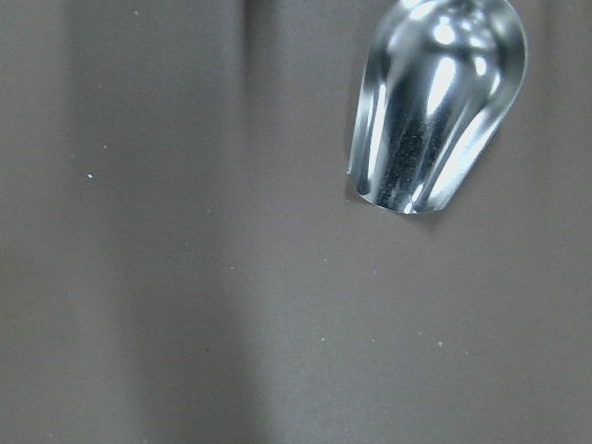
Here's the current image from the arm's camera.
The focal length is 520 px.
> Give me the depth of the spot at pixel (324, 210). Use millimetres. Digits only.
372
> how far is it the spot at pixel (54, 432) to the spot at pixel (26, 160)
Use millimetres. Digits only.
199
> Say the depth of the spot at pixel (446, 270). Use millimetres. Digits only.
375
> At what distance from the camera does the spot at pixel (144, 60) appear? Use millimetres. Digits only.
366
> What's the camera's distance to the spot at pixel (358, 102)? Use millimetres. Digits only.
369
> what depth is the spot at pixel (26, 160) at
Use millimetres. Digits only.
369
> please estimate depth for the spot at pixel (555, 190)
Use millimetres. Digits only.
372
